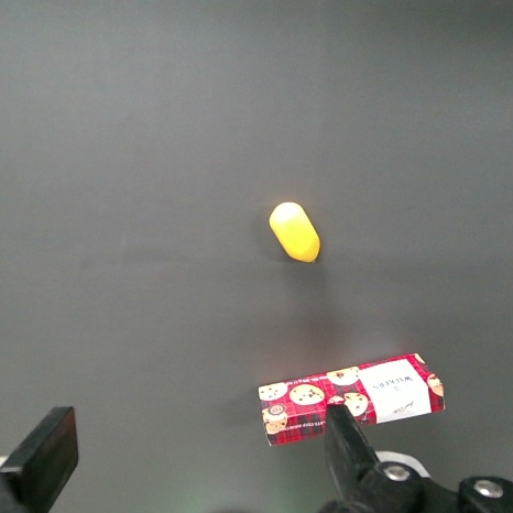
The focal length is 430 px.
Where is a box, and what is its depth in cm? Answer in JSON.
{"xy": [391, 390], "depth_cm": 55.5}
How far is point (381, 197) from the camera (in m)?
0.574
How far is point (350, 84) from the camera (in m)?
0.540
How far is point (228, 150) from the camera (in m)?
0.557
